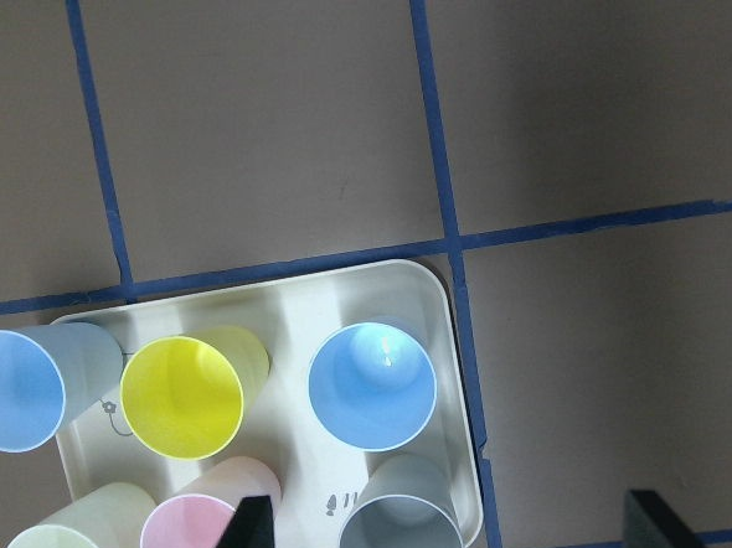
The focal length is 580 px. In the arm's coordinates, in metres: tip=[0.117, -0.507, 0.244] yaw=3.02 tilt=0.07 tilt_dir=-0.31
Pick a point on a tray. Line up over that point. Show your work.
Tray: at (293, 313)
Spot straight below the gripper: (443, 344)
Gap right in the picture ~ -0.108 m
Gap up in the picture ~ 0.023 m
Picture right, in the arm's axes = (cos(yaw), sin(yaw)) = (cos(3.02), sin(3.02)) = (-0.993, 0.121)
Picture up, in the arm's axes = (-sin(yaw), cos(yaw)) = (-0.121, -0.993)
Move = gap right * picture right + gap up * picture up = -0.108 * (-0.993, 0.121) + 0.023 * (-0.121, -0.993) = (0.104, -0.036) m
Goal = tip + move = (0.117, -0.507) + (0.104, -0.036) = (0.221, -0.543) m
Distance to move = sqrt(0.104**2 + (-0.036)**2) = 0.110 m
Lined up already (within 0.02 m)? 0.110 >= 0.02, so no
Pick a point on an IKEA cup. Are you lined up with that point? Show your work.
IKEA cup: at (189, 384)
Spot straight below the gripper: (443, 344)
Gap right in the picture ~ -0.176 m
Gap up in the picture ~ -0.022 m
Picture right, in the arm's axes = (cos(yaw), sin(yaw)) = (cos(3.02), sin(3.02)) = (-0.993, 0.121)
Picture up, in the arm's axes = (-sin(yaw), cos(yaw)) = (-0.121, -0.993)
Move = gap right * picture right + gap up * picture up = -0.176 * (-0.993, 0.121) + (-0.022) * (-0.121, -0.993) = (0.177, 0.001) m
Goal = tip + move = (0.117, -0.507) + (0.177, 0.001) = (0.294, -0.506) m
Distance to move = sqrt(0.177**2 + 0.001**2) = 0.177 m
Lined up (within 0.02 m)? 0.177 >= 0.02, so no
